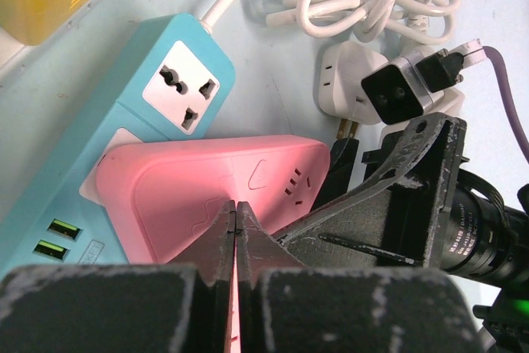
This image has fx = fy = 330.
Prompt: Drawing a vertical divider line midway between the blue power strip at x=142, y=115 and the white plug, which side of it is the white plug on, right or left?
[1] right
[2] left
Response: 1

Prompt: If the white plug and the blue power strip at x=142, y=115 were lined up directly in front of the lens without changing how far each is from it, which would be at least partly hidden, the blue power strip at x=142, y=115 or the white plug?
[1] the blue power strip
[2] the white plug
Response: 2

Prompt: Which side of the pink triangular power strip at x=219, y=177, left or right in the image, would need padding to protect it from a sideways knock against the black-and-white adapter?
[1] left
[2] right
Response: 2

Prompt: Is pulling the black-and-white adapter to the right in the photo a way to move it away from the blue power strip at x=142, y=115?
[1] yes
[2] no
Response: 1

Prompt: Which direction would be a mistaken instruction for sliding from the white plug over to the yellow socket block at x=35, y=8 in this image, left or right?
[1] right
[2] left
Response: 1

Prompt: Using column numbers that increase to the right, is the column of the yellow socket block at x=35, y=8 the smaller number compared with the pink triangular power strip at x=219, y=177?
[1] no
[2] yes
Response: 2

